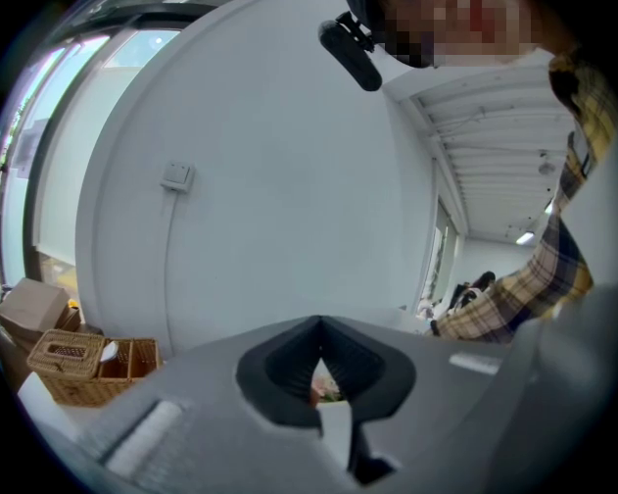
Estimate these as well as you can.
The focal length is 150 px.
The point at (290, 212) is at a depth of 54.6 cm.
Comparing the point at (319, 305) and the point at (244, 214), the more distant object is the point at (319, 305).
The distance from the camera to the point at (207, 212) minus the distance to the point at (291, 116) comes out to -7.5 cm.
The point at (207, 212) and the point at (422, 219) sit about 171.4 cm from each other.
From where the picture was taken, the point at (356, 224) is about 73.8 cm away.
